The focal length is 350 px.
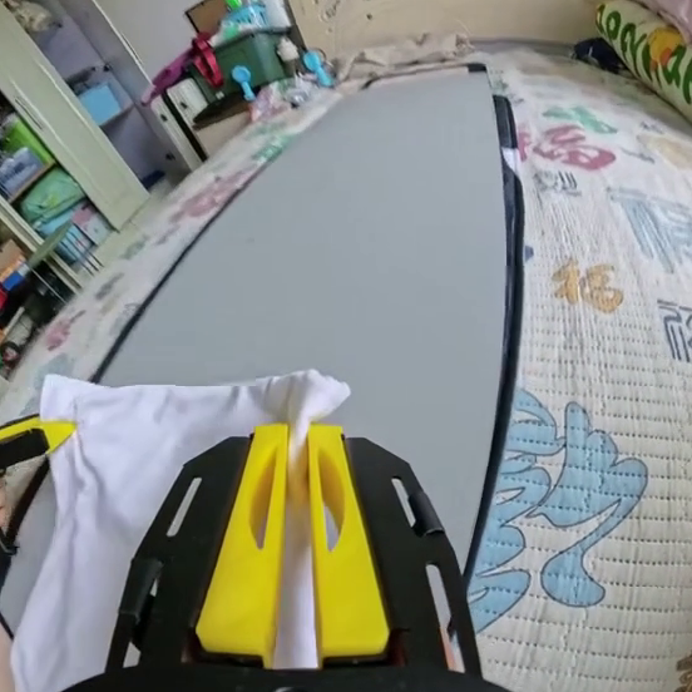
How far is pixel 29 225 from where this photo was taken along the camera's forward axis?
188.2 cm

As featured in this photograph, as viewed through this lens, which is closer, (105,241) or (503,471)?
(503,471)

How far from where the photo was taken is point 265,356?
14.21 inches

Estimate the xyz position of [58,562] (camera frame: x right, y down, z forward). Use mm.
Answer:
(-302, 212, 240)

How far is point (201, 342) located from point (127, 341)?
17.7cm

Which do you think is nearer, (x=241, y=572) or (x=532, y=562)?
(x=241, y=572)

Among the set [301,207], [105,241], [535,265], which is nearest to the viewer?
[535,265]

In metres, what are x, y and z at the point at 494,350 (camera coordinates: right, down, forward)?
(0.125, -0.001, 0.290)

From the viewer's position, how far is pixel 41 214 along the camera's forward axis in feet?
6.353

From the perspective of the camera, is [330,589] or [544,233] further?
[544,233]

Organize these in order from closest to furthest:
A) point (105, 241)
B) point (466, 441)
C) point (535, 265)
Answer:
point (466, 441)
point (535, 265)
point (105, 241)

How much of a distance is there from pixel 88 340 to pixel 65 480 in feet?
1.261

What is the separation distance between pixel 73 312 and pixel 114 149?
2496 mm

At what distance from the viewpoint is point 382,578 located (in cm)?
6.2

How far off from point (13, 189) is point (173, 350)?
265.8 cm

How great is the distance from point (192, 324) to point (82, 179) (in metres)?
2.716

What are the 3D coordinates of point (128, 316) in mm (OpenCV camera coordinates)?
(-380, -70, 560)

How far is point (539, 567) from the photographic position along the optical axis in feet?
0.614

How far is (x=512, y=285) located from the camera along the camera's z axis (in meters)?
0.335

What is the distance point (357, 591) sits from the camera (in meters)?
0.059

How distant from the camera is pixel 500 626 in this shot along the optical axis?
168 mm

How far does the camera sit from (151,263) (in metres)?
0.686

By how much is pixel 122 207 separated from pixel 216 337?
290.5 centimetres
